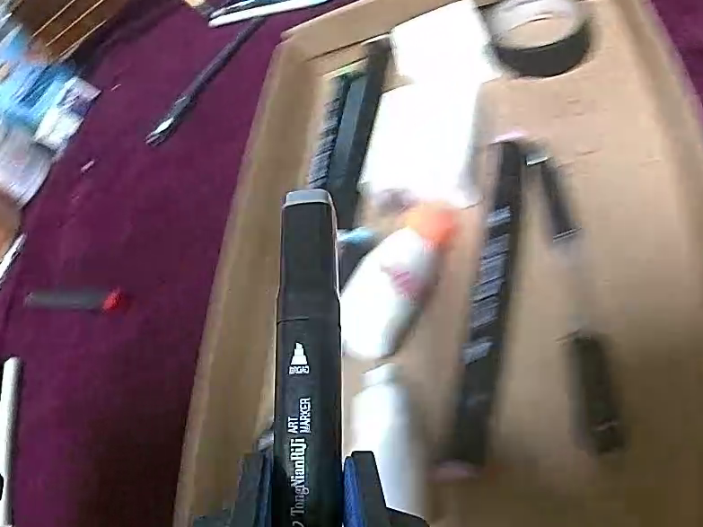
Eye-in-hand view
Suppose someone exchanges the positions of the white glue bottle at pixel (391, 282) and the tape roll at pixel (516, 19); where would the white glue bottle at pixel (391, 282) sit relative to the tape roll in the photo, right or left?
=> right
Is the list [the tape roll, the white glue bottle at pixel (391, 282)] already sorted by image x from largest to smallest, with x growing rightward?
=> yes
